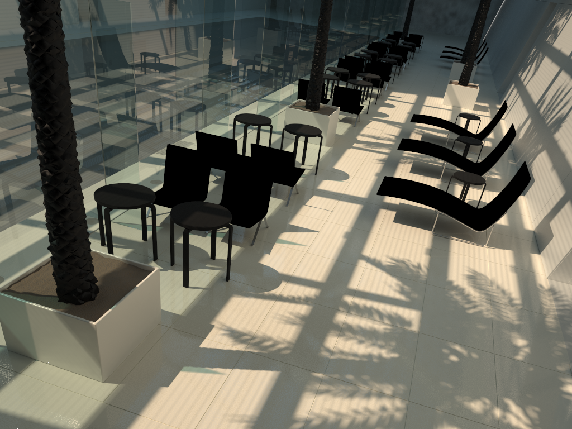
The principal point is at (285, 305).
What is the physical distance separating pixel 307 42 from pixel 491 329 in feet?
33.0

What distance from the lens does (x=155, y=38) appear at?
21.5 feet

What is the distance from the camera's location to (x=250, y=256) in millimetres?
6385

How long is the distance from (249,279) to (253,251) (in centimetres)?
71

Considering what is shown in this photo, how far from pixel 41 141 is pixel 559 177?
26.4 ft

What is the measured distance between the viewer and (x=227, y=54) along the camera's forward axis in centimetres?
781

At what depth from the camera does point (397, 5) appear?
25.9 m

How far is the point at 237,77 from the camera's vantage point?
31.0 ft

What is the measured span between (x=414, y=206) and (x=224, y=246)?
3.75m

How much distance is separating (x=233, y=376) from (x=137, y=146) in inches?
128

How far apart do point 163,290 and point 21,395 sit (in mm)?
1910

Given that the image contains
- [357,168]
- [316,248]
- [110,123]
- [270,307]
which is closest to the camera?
[270,307]

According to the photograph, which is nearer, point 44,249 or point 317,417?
point 317,417

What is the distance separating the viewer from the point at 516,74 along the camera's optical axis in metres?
17.2

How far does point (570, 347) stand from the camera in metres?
5.56

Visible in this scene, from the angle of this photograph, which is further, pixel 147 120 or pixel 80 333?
pixel 147 120

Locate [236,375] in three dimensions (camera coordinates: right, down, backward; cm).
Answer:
(-46, 66, -453)

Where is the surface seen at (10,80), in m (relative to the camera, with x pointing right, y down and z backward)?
(-2.57, -2.10, -4.54)

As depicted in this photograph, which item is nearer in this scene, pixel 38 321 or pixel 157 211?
pixel 38 321

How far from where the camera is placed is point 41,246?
5544 mm

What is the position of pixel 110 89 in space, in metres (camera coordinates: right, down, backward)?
(-2.03, -2.51, -5.66)

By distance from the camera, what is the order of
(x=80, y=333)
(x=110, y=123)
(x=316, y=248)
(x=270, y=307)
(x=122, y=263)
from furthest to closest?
1. (x=316, y=248)
2. (x=110, y=123)
3. (x=270, y=307)
4. (x=122, y=263)
5. (x=80, y=333)

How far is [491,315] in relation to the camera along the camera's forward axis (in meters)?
5.91
